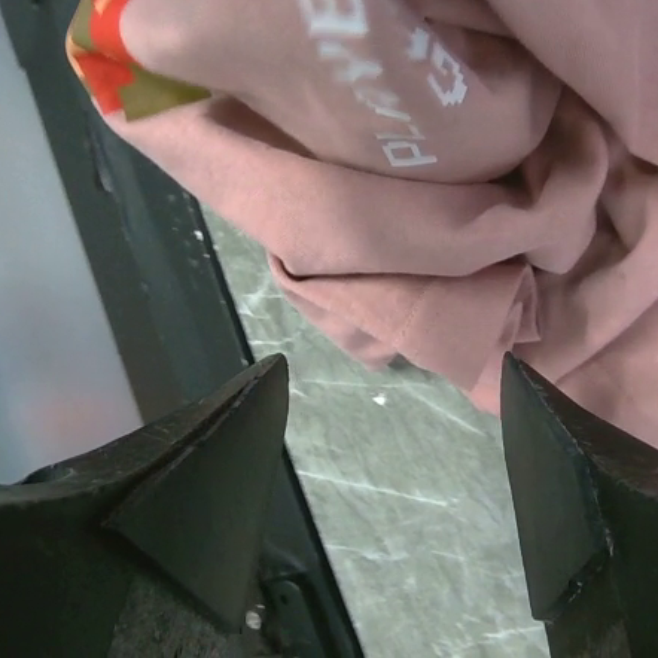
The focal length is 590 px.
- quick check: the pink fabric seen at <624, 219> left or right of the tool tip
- right
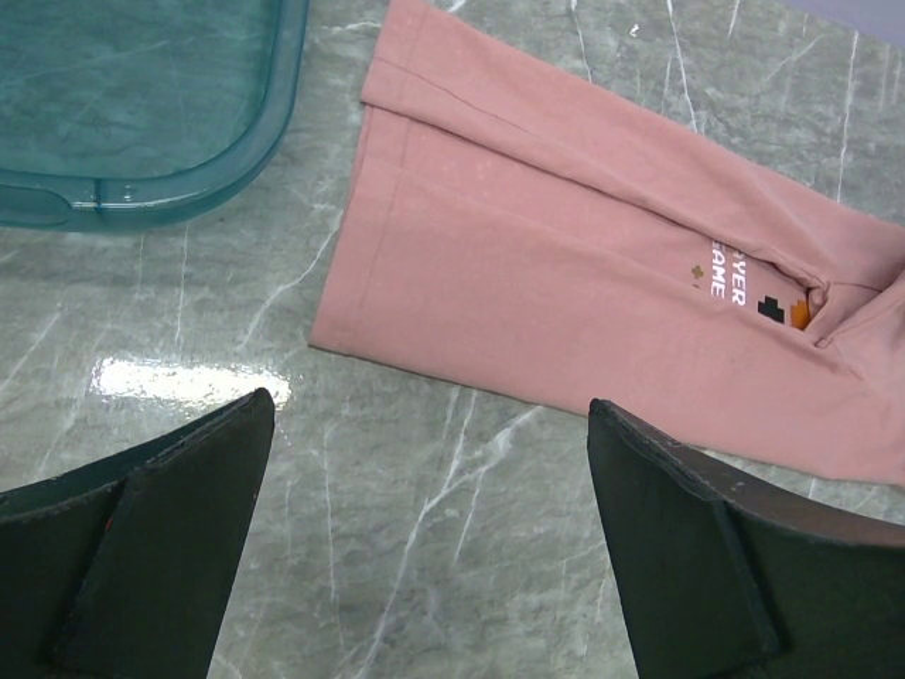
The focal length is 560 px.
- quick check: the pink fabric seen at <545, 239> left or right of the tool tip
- right
